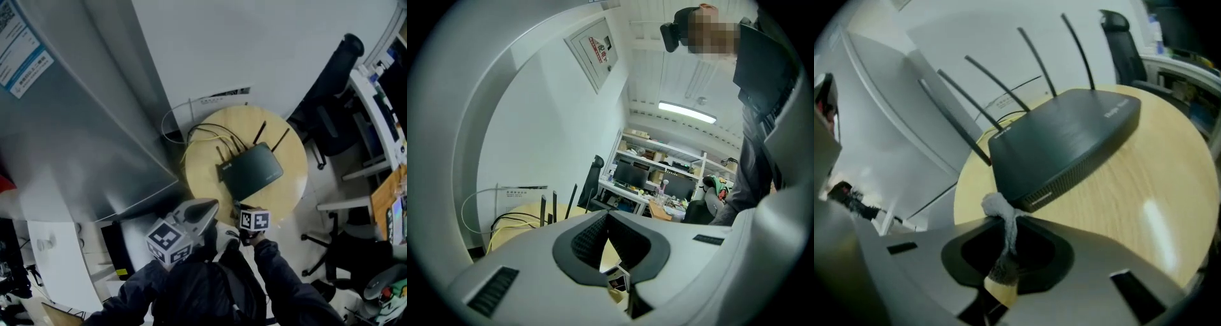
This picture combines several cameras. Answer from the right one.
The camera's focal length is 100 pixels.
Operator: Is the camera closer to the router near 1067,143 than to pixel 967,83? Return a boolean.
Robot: True
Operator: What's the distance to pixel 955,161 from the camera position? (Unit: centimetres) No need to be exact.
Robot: 35 centimetres
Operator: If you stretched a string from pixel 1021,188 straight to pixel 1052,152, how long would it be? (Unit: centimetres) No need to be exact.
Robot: 5 centimetres
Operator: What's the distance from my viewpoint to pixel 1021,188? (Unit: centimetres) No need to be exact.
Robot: 10 centimetres
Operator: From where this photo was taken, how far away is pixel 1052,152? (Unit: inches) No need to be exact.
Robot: 4 inches
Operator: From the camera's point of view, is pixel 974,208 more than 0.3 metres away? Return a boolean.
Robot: False
